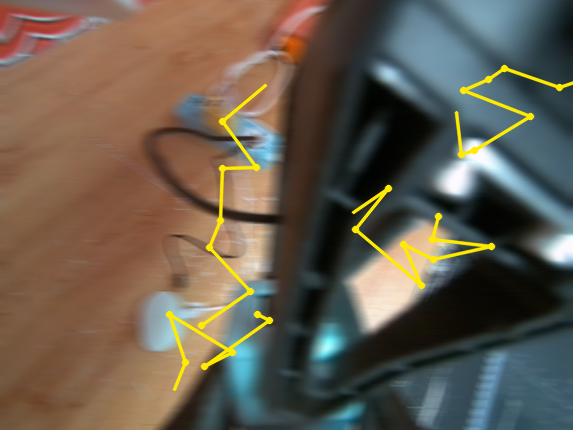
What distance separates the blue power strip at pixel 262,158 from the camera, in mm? 362 mm
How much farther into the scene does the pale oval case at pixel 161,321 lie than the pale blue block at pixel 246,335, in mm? 208 mm
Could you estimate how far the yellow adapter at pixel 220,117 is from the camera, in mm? 328 mm
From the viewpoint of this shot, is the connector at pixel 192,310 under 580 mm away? yes
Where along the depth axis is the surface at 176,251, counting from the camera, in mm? 331 mm
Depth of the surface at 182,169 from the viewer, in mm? 374 mm
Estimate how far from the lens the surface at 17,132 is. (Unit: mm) 364 mm
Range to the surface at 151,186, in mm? 359 mm
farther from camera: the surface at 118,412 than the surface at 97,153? no
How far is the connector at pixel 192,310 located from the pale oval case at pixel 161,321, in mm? 34 mm
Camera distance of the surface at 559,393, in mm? 323 mm
